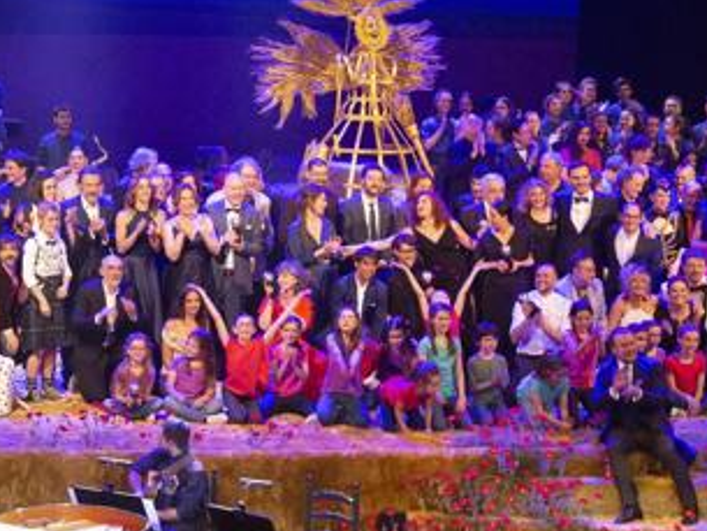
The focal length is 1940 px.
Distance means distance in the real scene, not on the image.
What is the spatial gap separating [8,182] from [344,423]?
106 inches

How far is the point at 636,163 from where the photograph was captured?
12653 millimetres

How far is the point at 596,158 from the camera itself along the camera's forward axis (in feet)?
43.7

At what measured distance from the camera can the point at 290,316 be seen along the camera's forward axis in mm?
10830

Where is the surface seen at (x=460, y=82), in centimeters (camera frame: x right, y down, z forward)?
(92, -157, 1667)

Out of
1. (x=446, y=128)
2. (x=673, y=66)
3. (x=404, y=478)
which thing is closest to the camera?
(x=404, y=478)

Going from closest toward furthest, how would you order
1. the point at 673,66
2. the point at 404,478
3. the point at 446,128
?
the point at 404,478, the point at 446,128, the point at 673,66

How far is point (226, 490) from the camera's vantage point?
1002 centimetres

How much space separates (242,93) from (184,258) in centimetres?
566

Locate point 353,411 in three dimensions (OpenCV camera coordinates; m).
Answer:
(0.00, 0.81, 10.74)

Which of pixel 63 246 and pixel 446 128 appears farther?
pixel 446 128

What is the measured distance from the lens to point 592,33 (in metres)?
17.1

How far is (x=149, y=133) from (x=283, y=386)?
5.99 m

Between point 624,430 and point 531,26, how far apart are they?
22.8ft

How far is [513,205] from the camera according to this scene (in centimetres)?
1213

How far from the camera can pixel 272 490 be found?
1007 cm

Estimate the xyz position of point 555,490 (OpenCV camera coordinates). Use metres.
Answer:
(1.07, 1.20, 10.35)

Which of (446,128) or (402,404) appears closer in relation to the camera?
(402,404)

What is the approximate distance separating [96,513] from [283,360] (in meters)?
2.89

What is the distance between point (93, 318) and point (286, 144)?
6062mm

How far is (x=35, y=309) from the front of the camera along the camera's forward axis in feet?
35.5

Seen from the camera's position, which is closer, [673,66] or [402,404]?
[402,404]

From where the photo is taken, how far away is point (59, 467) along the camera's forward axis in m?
9.80
